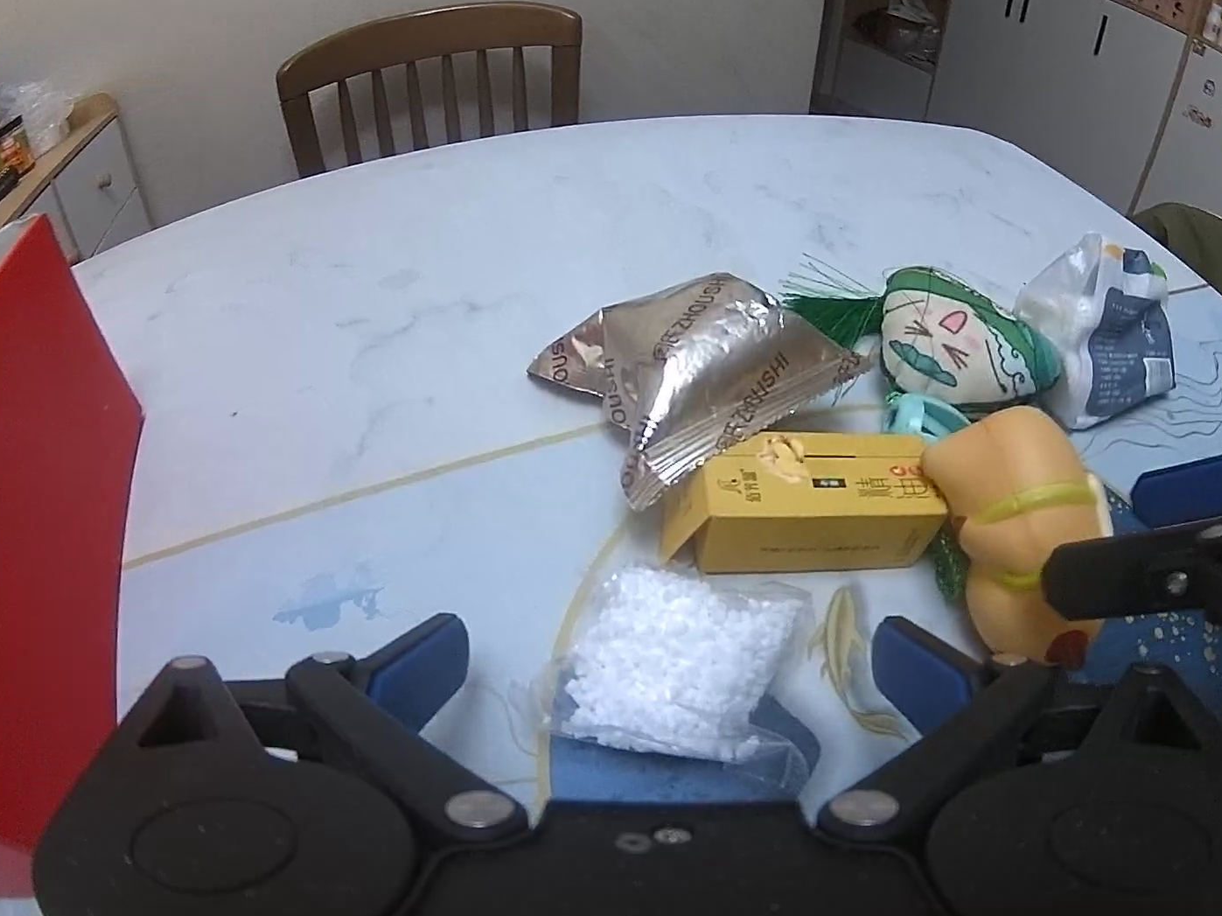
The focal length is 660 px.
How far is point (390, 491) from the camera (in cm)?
20.5
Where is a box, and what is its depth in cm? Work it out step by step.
Position in the image: (783, 501)
Opposite edges: (666, 502), (944, 502)
Apparent size = 944 - 666 = 278 px
Real size ≈ 8.0 cm
Depth = focal length × real size / apparent size = 660 × 8.0 / 278 = 19.0 cm
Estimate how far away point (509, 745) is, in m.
0.154
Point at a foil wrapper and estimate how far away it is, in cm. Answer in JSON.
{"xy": [700, 363], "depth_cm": 19.4}
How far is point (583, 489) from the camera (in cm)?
21.1
